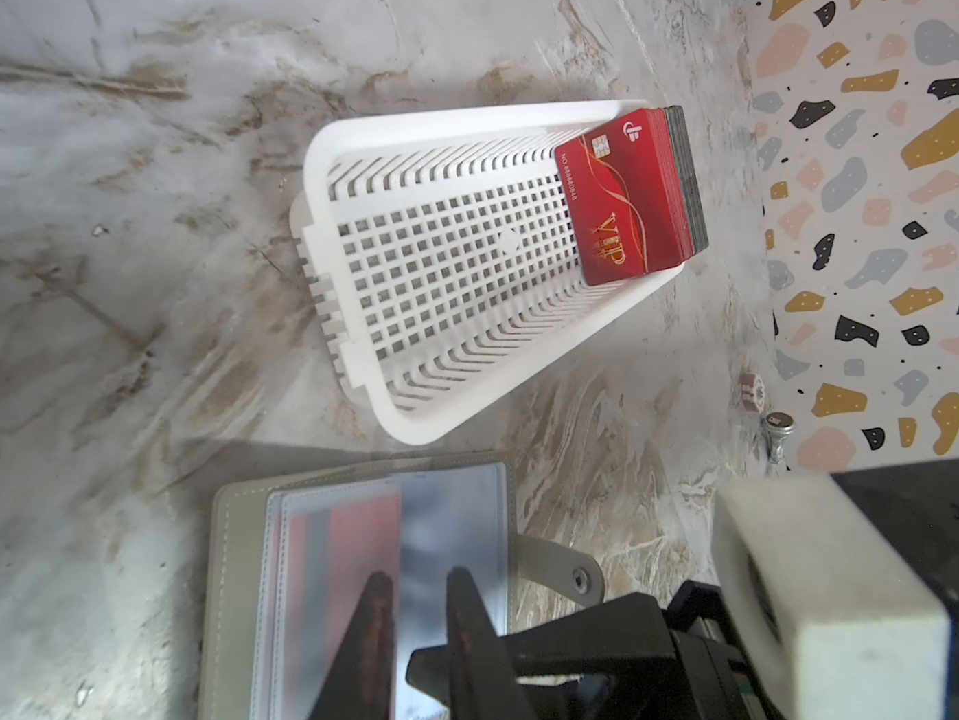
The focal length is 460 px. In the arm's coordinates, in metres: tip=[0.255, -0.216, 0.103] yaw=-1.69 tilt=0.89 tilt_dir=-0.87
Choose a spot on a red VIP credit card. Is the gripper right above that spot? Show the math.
Red VIP credit card: at (627, 165)
Spot straight below the gripper: (262, 517)
Gap right in the image ≈ 0.195 m
Gap up in the image ≈ 0.164 m
Image right, in the arm's axes = (cos(yaw), sin(yaw)) = (cos(-1.69), sin(-1.69)) = (-0.119, -0.993)
Image up, in the arm's axes = (-sin(yaw), cos(yaw)) = (0.993, -0.119)
Move = gap right * image right + gap up * image up = 0.195 * (-0.119, -0.993) + 0.164 * (0.993, -0.119) = (0.140, -0.213) m
Goal = tip + move = (0.255, -0.216) + (0.140, -0.213) = (0.395, -0.429) m
Length of the move = sqrt(0.140^2 + (-0.213)^2) = 0.255 m
Lined up (within 0.02 m)? 0.255 >= 0.02, so no
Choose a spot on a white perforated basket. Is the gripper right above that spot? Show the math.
White perforated basket: at (430, 217)
Spot straight below the gripper: (262, 517)
Gap right in the image ≈ 0.076 m
Gap up in the image ≈ 0.118 m
Image right, in the arm's axes = (cos(yaw), sin(yaw)) = (cos(-1.69), sin(-1.69)) = (-0.119, -0.993)
Image up, in the arm's axes = (-sin(yaw), cos(yaw)) = (0.993, -0.119)
Move = gap right * image right + gap up * image up = 0.076 * (-0.119, -0.993) + 0.118 * (0.993, -0.119) = (0.108, -0.090) m
Goal = tip + move = (0.255, -0.216) + (0.108, -0.090) = (0.363, -0.306) m
Length of the move = sqrt(0.108^2 + (-0.090)^2) = 0.141 m
Lined up (within 0.02 m)? 0.141 >= 0.02, so no
